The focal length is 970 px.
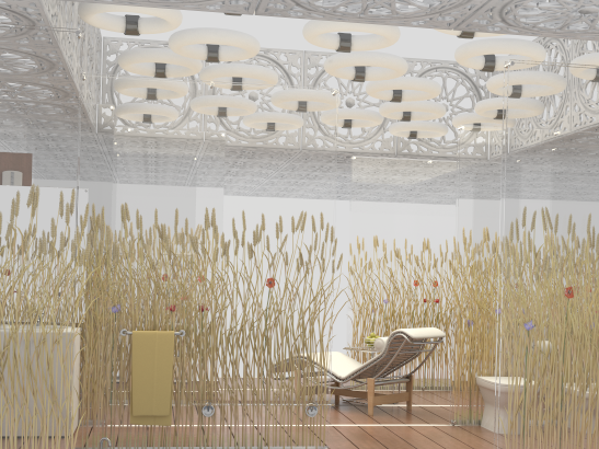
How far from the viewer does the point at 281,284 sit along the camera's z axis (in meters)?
6.87

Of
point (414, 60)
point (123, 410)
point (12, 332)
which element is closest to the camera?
point (12, 332)

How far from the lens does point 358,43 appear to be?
7.44 m

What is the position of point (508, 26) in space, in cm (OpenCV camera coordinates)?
(125, -118, 585)

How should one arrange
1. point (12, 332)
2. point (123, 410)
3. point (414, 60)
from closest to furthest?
point (12, 332)
point (123, 410)
point (414, 60)

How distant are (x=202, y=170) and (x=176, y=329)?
1.12 metres

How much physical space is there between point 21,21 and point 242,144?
5.44 feet

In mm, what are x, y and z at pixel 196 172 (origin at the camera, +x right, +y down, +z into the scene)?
(-715, -360, 6816)

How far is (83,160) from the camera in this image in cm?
671

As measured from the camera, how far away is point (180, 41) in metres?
7.49

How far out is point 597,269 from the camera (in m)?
5.90

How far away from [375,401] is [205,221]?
295cm

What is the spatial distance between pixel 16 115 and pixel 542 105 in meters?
3.07

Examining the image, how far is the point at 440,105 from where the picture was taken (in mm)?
10178

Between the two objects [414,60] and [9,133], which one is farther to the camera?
[414,60]

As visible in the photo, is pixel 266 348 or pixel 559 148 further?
pixel 266 348

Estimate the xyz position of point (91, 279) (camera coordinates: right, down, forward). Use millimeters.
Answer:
(-1420, 380, 6676)

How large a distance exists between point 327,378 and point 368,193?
424cm

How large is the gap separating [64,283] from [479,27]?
113 inches

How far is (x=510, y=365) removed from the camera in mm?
5793

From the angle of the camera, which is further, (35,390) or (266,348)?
(266,348)

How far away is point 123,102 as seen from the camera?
266 inches

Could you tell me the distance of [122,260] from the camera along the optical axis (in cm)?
671
